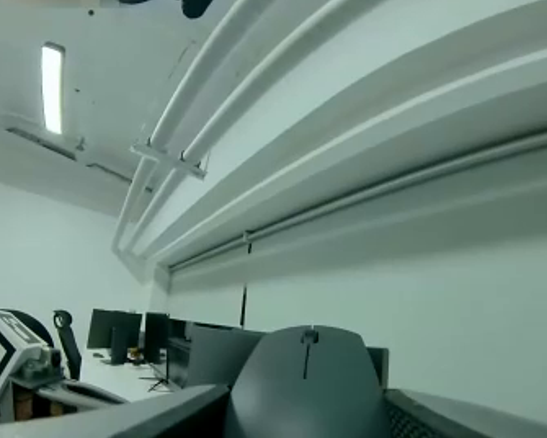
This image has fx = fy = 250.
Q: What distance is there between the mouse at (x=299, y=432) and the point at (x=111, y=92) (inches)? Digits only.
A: 123.3
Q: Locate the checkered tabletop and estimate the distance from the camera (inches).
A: not in this picture
